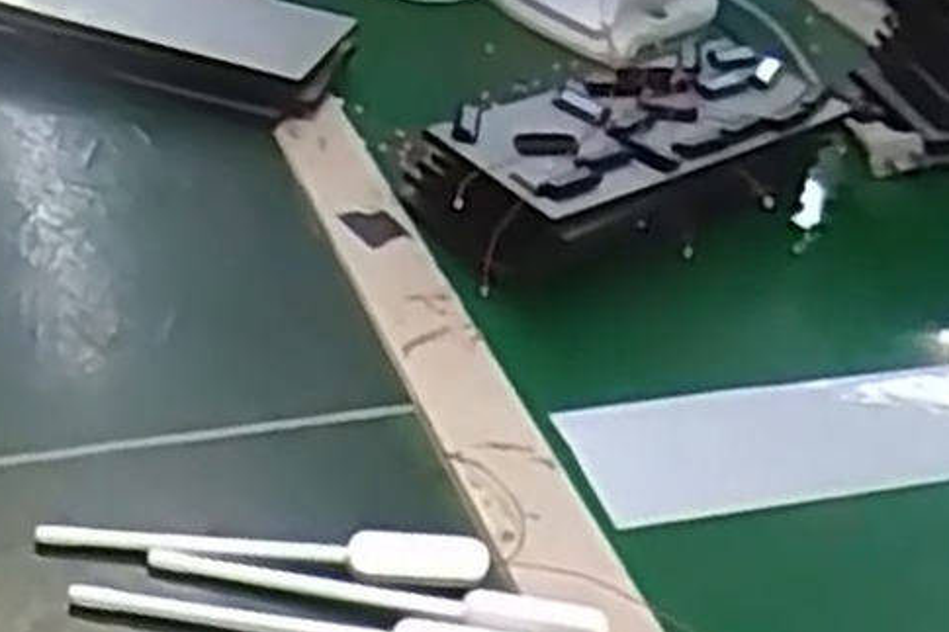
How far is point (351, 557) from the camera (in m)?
0.46
